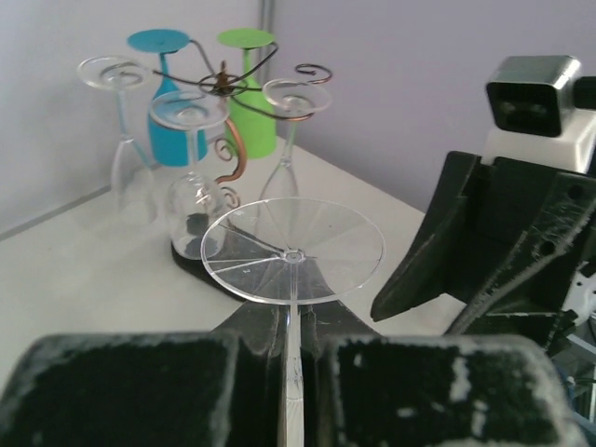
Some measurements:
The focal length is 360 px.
How far off is the point at <519, 276> from whoever took this picture?
18.3cm

Taking depth into account, what's the distance between the point at <407, 28> and the point at <195, 78>?
46.3cm

Find the depth of the point at <44, 290>.
55.0cm

Do you think the point at <81, 246> or the point at <195, 78> is closer to the camera?
the point at <81, 246>

distance camera the point at <341, 16>
76.9cm

Does the point at <407, 28> lie beyond 30cm of the camera? Return a boolean.
true

For this image, determine the depth of the point at <164, 257>.
62.8cm

